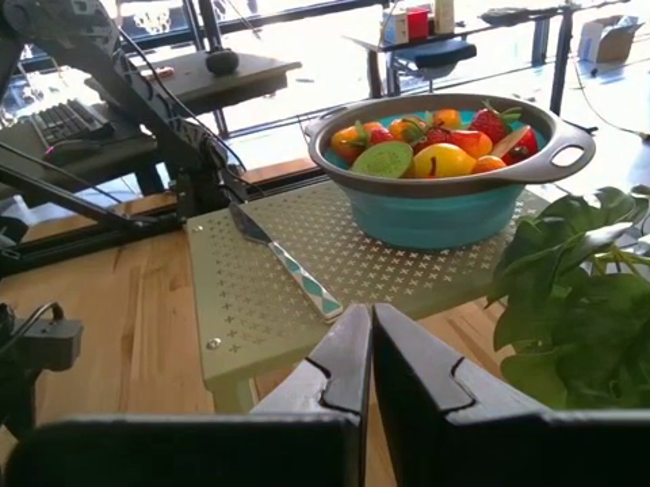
deeper of the spot at x=26, y=195 and the blue bowl at x=447, y=209: the spot at x=26, y=195
the spot at x=454, y=77 camera depth: 141 inches
camera depth of the spot at x=341, y=206: 17 inches
true distance the blue bowl at x=447, y=209 to the spot at x=26, y=195: 27 inches
the spot at x=107, y=319 camera depth: 23 inches
